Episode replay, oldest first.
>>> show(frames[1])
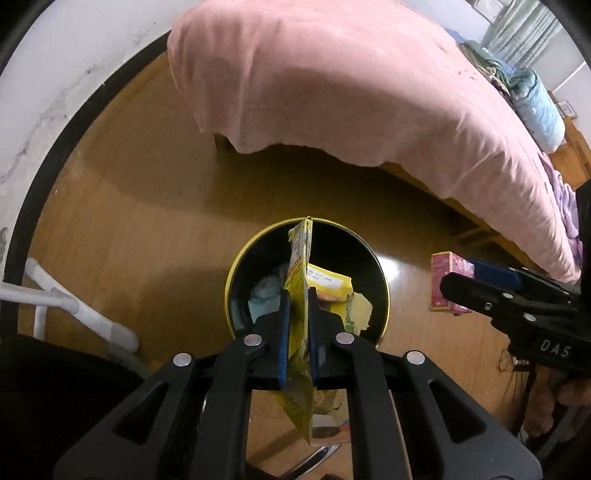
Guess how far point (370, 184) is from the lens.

The depth is 667 mm.

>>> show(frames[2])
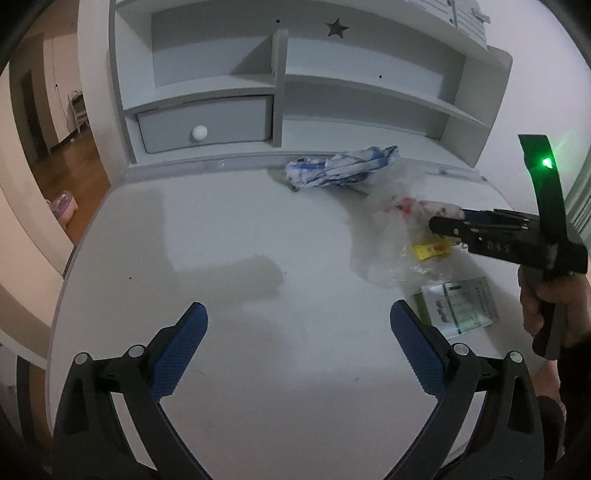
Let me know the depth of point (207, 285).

Somewhere near 175 mm.

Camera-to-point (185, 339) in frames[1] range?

About 420 mm.

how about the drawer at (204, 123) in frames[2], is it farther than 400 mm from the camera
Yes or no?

no

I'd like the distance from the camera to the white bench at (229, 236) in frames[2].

Its depth is about 211 mm.

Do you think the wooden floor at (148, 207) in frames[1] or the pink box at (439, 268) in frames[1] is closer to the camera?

The pink box, it seems.

